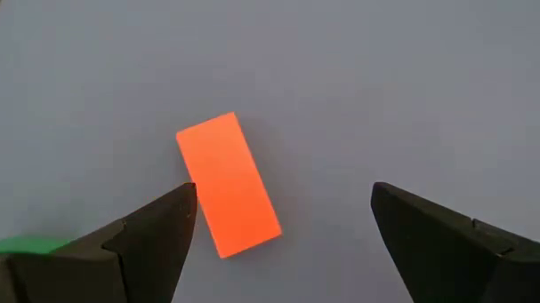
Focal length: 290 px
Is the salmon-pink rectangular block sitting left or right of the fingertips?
left
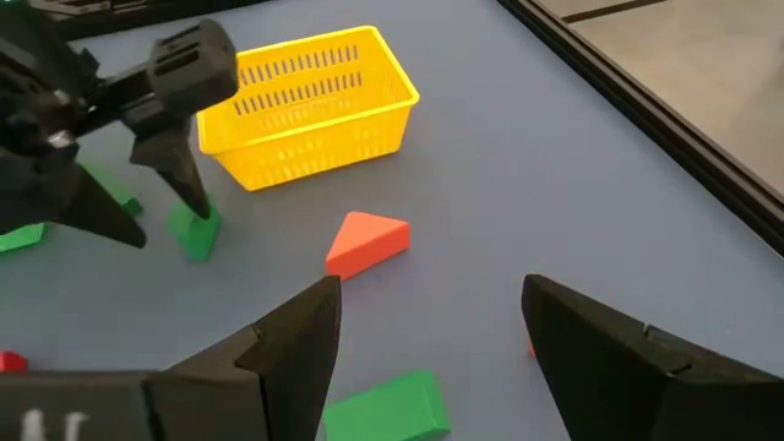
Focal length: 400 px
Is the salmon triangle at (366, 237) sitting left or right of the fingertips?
left
